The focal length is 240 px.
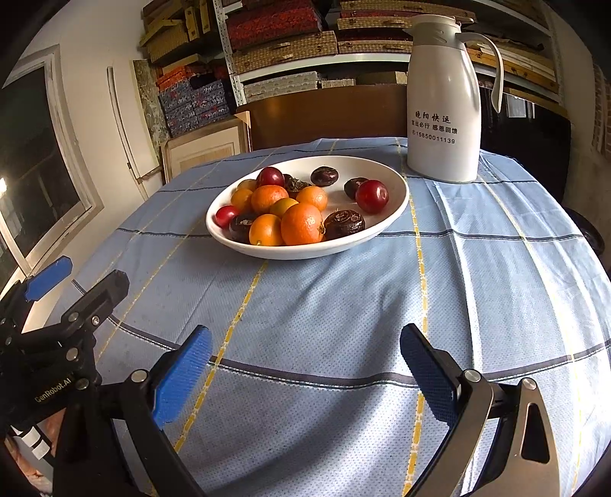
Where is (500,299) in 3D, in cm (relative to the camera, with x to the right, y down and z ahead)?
(17.2, 3.5, 15.5)

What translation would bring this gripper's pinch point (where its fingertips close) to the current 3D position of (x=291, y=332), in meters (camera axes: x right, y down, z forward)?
(-0.013, 0.019, 0.049)

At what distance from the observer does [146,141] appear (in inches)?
43.61

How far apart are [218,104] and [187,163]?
16.16 inches

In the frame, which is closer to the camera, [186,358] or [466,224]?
[186,358]

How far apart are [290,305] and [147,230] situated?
349mm

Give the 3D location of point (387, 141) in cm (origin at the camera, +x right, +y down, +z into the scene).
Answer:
(19.8, -29.3, 50.5)

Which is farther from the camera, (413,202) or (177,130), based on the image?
(177,130)

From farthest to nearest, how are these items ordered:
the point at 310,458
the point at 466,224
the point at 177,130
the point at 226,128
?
the point at 177,130 > the point at 226,128 > the point at 466,224 > the point at 310,458

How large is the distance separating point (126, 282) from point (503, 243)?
1.159 feet

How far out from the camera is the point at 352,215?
0.229 metres

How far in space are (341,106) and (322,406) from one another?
1.183 m

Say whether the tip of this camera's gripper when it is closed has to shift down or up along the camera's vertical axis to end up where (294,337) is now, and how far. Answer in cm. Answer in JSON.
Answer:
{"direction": "down", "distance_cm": 2.2}

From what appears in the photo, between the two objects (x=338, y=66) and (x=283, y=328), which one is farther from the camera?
(x=338, y=66)

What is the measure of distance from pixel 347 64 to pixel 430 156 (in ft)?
3.229

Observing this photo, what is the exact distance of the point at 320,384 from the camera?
0.469ft

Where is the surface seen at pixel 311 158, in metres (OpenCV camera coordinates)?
(0.008, -0.176, 0.382)

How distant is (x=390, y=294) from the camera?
188 millimetres

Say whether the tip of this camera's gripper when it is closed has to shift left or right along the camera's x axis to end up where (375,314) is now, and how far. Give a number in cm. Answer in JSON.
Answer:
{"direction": "right", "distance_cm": 5.3}

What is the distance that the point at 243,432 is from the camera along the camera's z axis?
0.395ft

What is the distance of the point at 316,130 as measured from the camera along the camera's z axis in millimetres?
1051

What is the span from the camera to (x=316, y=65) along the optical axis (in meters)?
0.843

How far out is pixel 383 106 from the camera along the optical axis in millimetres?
900

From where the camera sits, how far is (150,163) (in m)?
1.192

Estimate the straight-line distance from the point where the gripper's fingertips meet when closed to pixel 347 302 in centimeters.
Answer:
6.9

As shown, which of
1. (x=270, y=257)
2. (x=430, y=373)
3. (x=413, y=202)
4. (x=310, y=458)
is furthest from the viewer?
(x=413, y=202)

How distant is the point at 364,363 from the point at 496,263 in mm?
172
